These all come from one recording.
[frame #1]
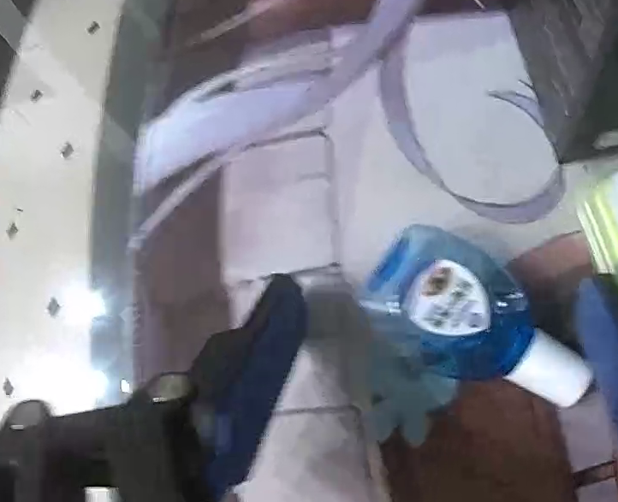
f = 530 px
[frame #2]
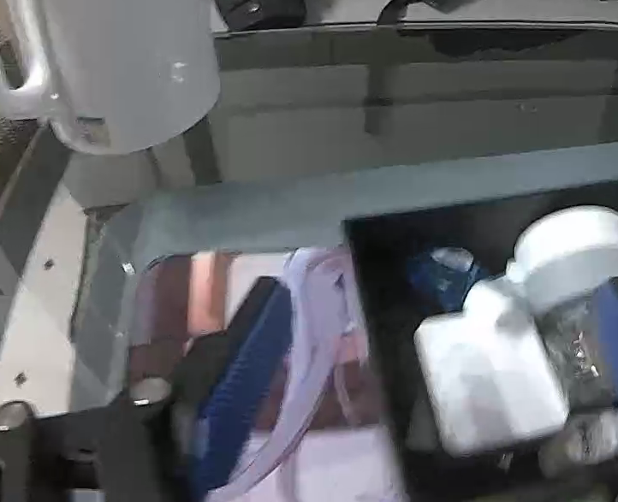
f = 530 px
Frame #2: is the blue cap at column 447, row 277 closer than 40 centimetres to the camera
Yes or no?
yes
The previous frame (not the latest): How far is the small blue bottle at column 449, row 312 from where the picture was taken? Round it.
11 centimetres
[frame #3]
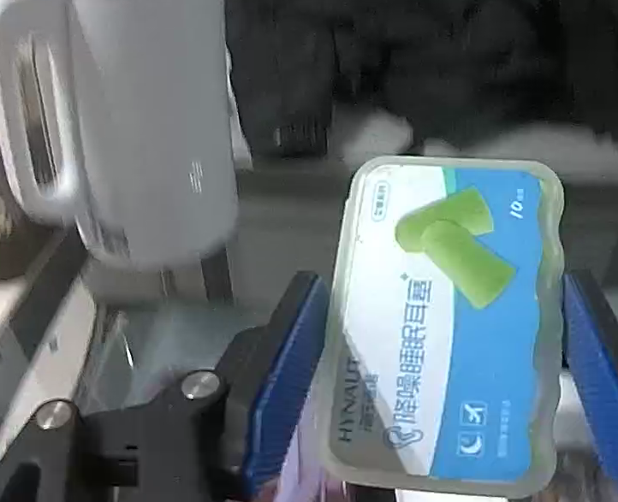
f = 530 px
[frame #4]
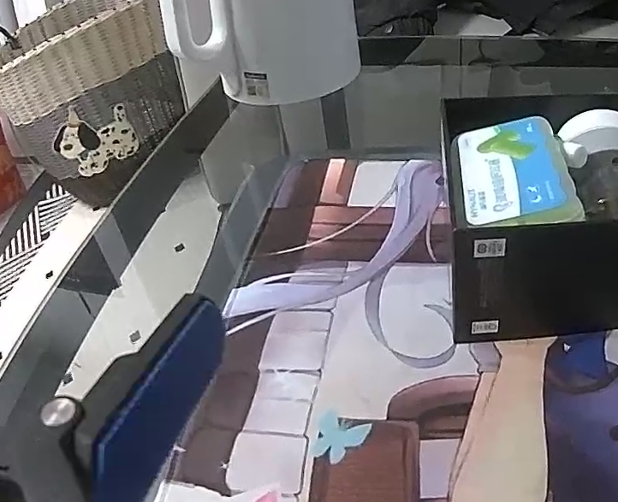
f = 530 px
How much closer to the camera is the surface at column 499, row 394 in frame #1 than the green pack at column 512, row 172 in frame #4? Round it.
10 centimetres
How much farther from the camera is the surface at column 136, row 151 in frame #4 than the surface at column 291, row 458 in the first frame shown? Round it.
97 centimetres
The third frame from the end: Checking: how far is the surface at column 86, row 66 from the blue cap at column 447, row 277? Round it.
27 centimetres
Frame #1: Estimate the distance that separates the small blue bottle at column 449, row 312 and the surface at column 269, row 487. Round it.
6 centimetres
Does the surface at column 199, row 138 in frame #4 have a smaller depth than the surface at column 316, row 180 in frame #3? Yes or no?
yes
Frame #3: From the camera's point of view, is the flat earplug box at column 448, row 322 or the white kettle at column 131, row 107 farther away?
the white kettle
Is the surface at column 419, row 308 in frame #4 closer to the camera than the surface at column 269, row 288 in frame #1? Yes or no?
no
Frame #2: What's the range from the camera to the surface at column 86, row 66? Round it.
31 centimetres
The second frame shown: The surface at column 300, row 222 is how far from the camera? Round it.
31 centimetres
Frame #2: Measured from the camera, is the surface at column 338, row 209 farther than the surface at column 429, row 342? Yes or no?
yes
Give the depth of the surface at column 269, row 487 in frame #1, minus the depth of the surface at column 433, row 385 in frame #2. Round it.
-5 centimetres
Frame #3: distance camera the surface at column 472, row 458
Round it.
10 centimetres
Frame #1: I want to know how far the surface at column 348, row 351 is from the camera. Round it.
13 centimetres
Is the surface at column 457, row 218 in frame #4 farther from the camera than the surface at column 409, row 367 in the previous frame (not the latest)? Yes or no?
yes
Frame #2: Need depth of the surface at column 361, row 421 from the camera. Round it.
22 centimetres
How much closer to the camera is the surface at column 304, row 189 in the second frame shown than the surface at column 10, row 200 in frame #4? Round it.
92 centimetres
